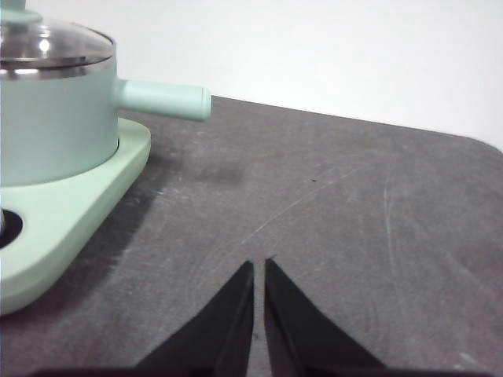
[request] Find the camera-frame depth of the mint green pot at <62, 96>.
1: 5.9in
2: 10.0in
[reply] 2: 10.0in
